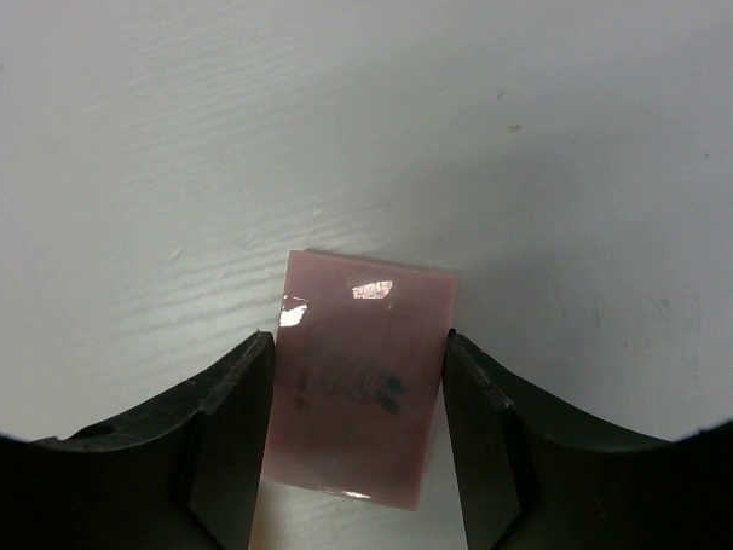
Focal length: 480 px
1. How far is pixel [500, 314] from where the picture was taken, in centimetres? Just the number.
15.3
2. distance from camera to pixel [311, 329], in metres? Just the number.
0.142
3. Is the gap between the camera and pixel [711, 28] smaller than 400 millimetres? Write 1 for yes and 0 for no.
1
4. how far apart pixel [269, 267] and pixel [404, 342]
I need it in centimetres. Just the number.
5.2
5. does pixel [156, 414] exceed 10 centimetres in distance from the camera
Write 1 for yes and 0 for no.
0
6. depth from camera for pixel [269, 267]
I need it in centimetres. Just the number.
15.9
